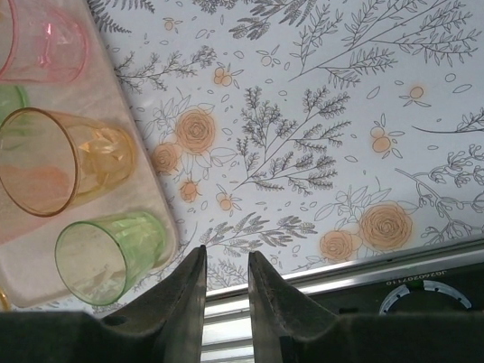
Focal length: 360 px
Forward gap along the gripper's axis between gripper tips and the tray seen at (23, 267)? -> Around 5.6 in to go.
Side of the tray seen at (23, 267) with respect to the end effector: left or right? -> It's left for the tray seen at (23, 267).
